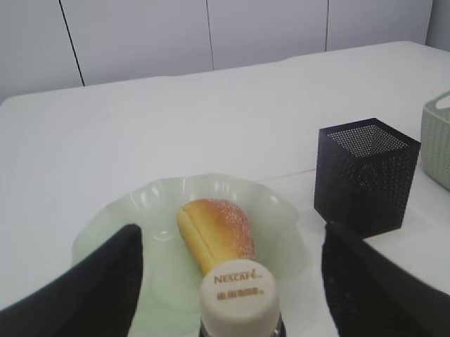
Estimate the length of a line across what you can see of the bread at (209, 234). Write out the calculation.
Actual size ≈ 6.7 cm
Endpoints: (186, 242), (247, 222)
Apparent size = √((247 − 186)² + (242 − 222)²) = 64 px
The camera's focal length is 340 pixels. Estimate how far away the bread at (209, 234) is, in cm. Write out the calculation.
Distance from the camera = focal length × actual size ÷ apparent size = 340 × 6.7 ÷ 64 = 35.6 cm
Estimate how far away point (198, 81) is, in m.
0.93
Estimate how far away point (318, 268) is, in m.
0.35
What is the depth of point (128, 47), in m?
1.00
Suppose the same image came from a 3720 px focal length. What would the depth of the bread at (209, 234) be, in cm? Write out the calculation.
Distance from the camera = focal length × actual size ÷ apparent size = 3720 × 6.7 ÷ 64 = 389.4 cm
